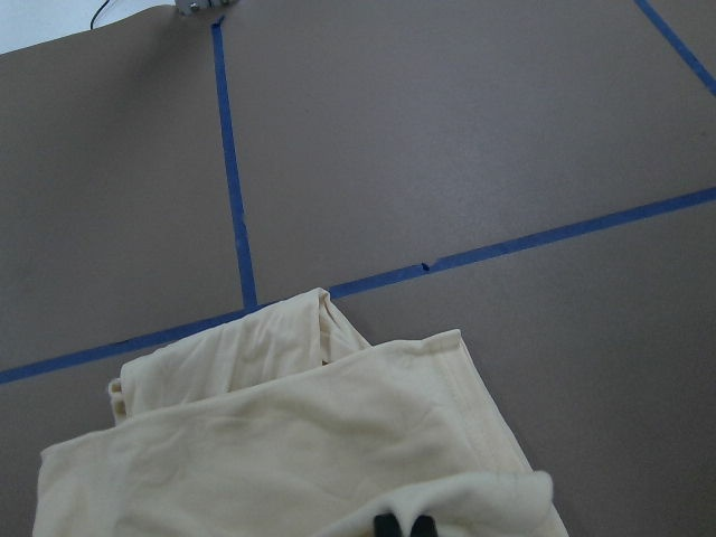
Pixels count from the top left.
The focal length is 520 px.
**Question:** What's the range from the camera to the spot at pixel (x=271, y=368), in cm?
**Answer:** Approximately 33.2 centimeters.

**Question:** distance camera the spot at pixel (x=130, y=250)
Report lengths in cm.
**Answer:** That's 40.8 centimeters.

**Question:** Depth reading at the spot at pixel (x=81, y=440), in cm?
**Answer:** Its depth is about 32.0 centimeters.

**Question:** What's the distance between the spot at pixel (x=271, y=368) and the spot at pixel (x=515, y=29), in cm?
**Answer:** The distance is about 37.9 centimeters.

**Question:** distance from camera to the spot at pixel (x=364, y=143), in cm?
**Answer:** Around 43.3 centimeters.

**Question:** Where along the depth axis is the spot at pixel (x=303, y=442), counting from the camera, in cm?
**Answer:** Somewhere near 31.0 centimeters.

